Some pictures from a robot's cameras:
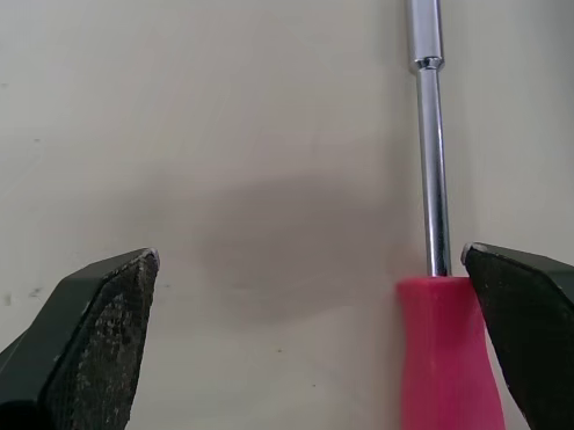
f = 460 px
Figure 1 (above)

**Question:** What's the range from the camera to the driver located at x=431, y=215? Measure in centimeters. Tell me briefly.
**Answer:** Depth: 11.8 cm.

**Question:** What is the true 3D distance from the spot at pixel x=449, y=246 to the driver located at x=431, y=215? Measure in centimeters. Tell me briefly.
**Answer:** 0.9 cm

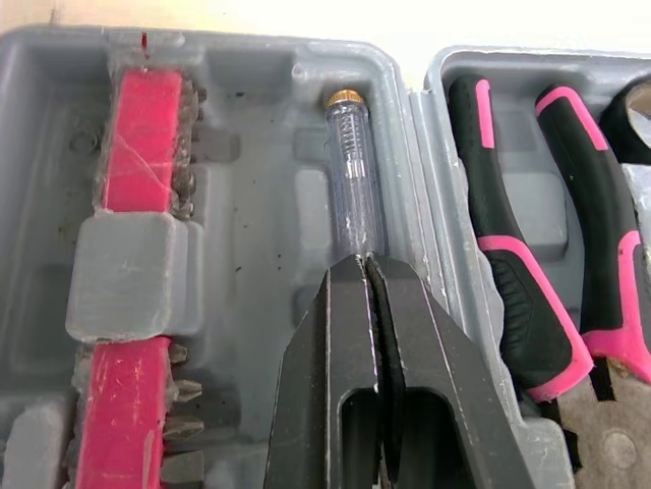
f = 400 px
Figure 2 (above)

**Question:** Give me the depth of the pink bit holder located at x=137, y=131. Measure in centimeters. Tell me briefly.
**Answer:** About 10.8 cm.

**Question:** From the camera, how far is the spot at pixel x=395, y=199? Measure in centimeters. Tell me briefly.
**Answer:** About 11.0 cm from the camera.

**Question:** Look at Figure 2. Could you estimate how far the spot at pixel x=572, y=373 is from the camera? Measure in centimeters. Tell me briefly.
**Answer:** Its depth is about 9.8 cm.

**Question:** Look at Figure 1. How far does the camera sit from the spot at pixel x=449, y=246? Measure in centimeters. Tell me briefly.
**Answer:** Close to 11.7 cm.

